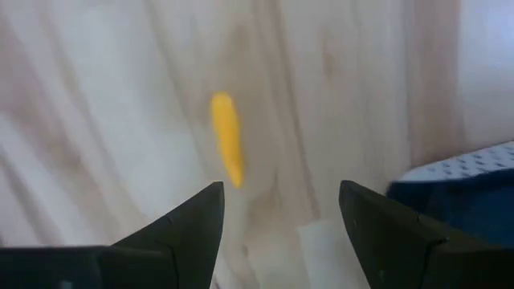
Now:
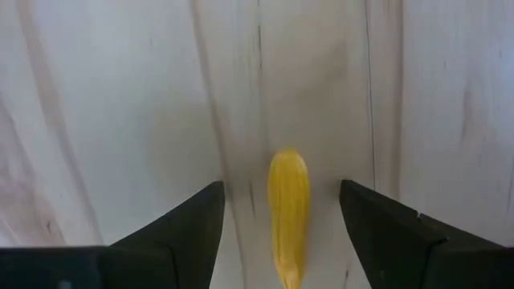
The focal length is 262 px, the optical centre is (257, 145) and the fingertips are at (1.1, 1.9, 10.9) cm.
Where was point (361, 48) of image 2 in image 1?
[254, 25]
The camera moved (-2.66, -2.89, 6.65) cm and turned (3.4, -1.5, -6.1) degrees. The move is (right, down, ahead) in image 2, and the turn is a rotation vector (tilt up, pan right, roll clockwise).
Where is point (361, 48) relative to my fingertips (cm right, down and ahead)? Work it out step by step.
Match in image 1: (254, 25)
Lens distortion: small
Corrected for the turn = (254, 25) rotated by (-3.4, 1.5, 6.1) degrees = (272, 44)
Parallax in x = 272 − 361 = -89 px
Pixels from centre = 272 − 257 = 15 px
Depth = (focal length × move right − pixels from centre × move ahead) / parallax = (262 × (-2.66) − 15 × 6.65) / (-89) = (-696.92 − 99.75) / (-89) = -796.67 / (-89) = 9.0 cm
Right of the camera = (x − centre x) × depth / focal length = (361 − 257) × 9.0 / 262 = 3.6 cm
Down from the camera = (y − centre y) × depth / focal length = (48 − 145) × 9.0 / 262 = -3.3 cm
From the fingertips = (right, down, depth) − fingertips = (3.6, -3.3, 9.0) − (1.1, 1.9, 10.9) = (2.5, -5.2, -1.9) cm
Between the fingers? no
